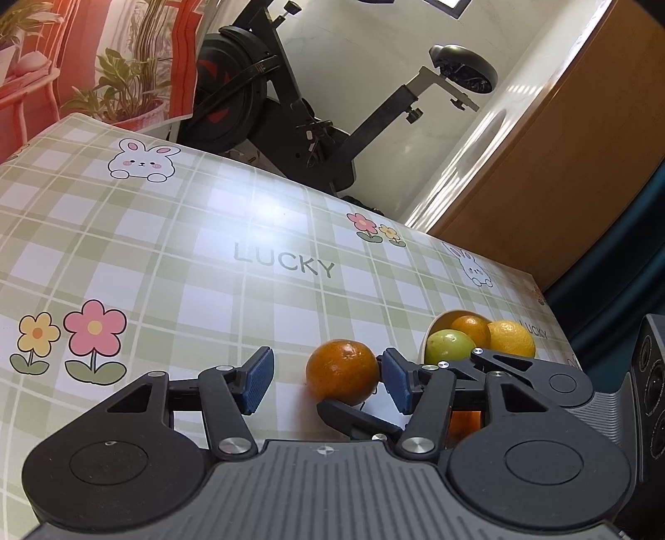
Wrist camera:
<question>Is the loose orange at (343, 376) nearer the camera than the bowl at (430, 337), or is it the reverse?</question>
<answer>loose orange</answer>
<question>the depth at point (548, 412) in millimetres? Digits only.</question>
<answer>61</answer>
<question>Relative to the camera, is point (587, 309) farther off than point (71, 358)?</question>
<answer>Yes.</answer>
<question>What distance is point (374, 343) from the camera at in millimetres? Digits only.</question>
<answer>238</answer>
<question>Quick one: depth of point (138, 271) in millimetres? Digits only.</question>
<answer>179</answer>
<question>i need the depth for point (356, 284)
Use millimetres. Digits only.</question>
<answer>276</answer>
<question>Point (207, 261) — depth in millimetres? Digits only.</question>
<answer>214</answer>
